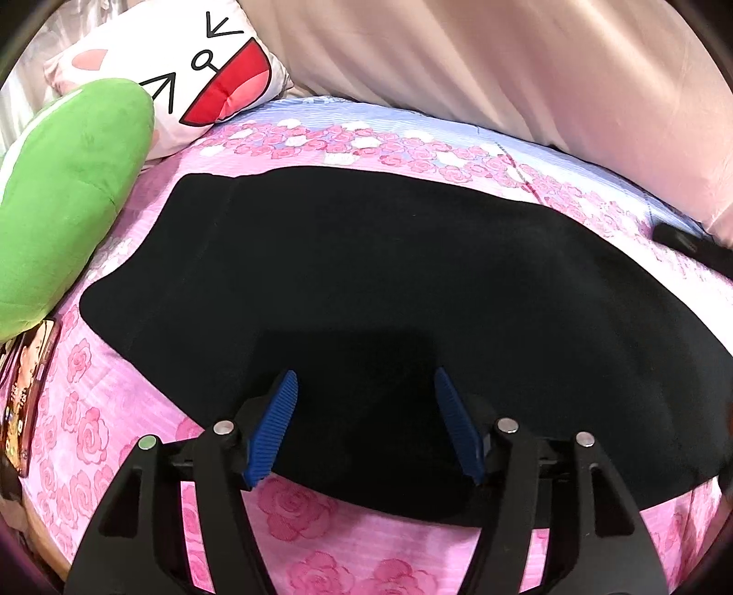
Camera distance of the beige curtain at (481, 69) in mm? A rough figure will do. Leave out the unit. 277
depth check: point (289, 279) beyond point (405, 499)? (yes/no) yes
depth check: point (508, 161) vs point (391, 117), which is farther point (391, 117)
So how far away from us is point (483, 440) in this picture in mm? A rough figure will do. Leave out the unit. 69
